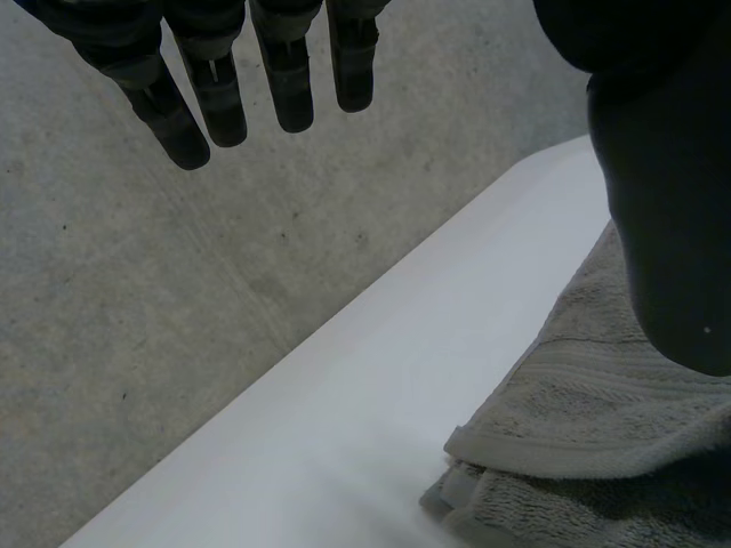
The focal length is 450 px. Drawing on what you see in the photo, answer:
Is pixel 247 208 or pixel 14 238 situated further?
pixel 247 208

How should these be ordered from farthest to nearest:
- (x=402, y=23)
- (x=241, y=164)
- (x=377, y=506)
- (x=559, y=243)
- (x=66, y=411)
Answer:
(x=402, y=23) → (x=241, y=164) → (x=66, y=411) → (x=559, y=243) → (x=377, y=506)

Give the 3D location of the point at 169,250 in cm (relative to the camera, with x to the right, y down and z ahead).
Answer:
(-27.4, -3.8, 62.1)

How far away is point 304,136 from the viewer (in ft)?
2.38

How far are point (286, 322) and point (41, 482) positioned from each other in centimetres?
36.0

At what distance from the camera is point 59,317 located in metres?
0.56

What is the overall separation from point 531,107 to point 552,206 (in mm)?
516

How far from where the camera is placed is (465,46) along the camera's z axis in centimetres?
90.6

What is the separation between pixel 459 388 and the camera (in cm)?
34.6

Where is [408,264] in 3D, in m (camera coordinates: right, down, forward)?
(0.069, -0.022, 0.748)

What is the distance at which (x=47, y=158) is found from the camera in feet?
1.82

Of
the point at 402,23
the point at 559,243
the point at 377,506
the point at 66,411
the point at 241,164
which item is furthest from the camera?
the point at 402,23

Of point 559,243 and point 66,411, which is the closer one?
point 559,243

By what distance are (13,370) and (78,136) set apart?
300 millimetres

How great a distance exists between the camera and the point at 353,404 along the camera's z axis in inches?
16.65

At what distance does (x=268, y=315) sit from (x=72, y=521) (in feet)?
1.16

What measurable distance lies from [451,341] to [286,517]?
0.667 ft

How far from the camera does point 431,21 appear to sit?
86.5cm

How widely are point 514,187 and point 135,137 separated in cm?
60.0

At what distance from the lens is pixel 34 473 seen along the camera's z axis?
0.54m

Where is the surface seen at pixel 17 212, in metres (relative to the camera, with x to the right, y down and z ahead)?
(-0.422, -0.079, 0.538)

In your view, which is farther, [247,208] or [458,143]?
[458,143]

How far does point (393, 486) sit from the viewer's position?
0.960 feet
